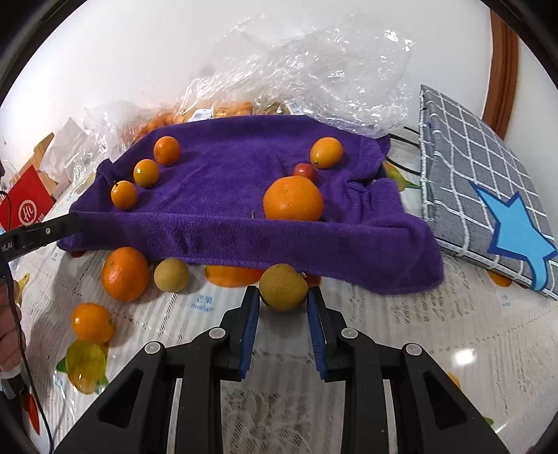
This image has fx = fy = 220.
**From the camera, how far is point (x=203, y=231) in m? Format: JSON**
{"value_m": 0.130}

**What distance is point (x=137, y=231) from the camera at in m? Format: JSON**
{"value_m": 0.137}

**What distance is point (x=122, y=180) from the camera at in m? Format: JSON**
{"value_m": 0.225}

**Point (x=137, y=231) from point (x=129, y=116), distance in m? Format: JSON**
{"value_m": 0.350}

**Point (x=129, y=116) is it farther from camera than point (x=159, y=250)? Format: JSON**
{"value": true}

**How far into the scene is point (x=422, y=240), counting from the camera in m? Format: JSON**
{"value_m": 0.113}

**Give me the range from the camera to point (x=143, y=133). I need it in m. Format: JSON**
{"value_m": 0.328}

